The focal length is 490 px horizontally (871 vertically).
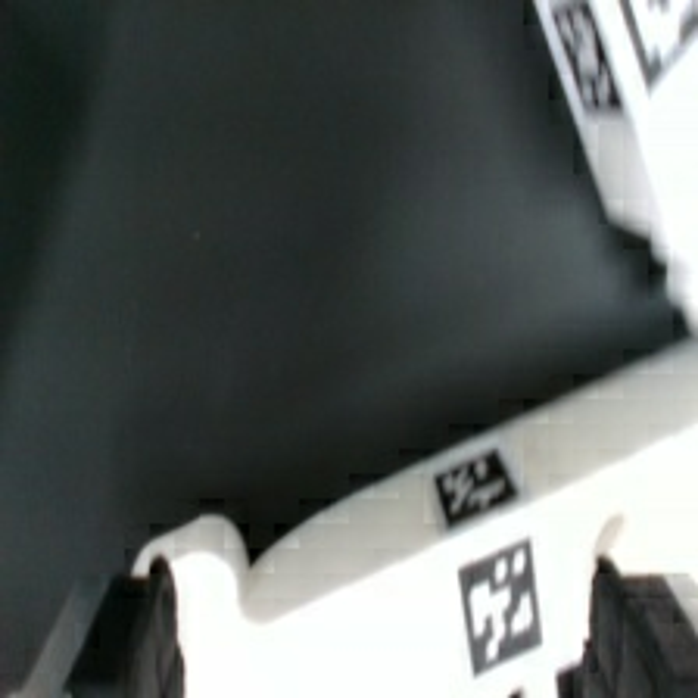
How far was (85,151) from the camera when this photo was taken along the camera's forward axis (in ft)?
0.462

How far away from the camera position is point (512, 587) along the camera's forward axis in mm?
132

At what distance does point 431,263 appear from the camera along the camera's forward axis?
0.150 meters

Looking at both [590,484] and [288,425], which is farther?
[288,425]

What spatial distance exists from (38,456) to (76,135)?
0.057m

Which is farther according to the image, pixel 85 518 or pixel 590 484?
pixel 85 518

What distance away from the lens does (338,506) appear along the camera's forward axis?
154mm

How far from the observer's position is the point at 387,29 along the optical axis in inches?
5.51

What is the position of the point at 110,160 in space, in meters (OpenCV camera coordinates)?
(-0.070, -0.029, 0.141)

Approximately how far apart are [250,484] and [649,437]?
0.377ft

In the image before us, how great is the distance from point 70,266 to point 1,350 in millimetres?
26

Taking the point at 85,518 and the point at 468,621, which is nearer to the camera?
the point at 468,621

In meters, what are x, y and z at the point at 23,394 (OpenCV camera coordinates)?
(-0.100, 0.009, 0.150)

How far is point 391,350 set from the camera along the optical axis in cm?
15.3

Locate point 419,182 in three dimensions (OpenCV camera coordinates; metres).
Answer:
(0.019, -0.027, 0.146)

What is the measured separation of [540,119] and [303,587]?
4.02 inches

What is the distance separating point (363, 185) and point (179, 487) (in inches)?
3.10

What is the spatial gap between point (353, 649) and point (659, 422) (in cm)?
9.0

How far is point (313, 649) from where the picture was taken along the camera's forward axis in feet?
0.435

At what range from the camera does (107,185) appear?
142 mm

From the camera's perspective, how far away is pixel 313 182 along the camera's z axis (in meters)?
0.145
